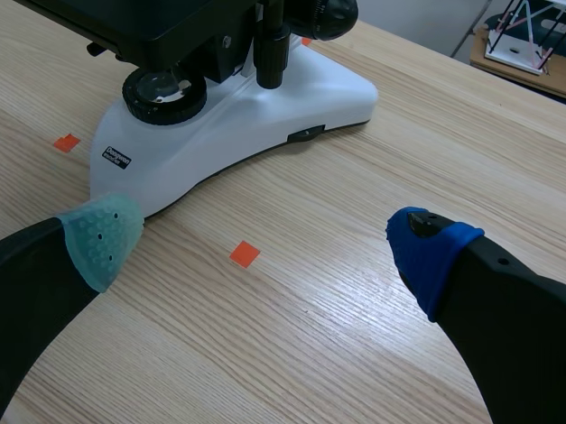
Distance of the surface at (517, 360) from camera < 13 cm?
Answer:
yep
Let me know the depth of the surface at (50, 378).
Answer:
Around 24.3 cm.
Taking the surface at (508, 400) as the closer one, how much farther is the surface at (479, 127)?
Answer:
Looks like 33.0 cm.
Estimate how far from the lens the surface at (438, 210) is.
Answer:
The surface at (438, 210) sits about 33.9 cm away.
